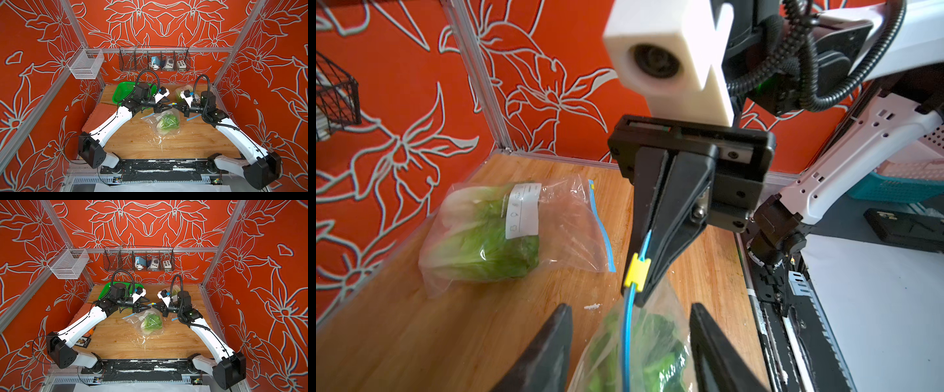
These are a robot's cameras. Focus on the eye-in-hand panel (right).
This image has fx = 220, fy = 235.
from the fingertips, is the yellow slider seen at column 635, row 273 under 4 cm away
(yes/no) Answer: Yes
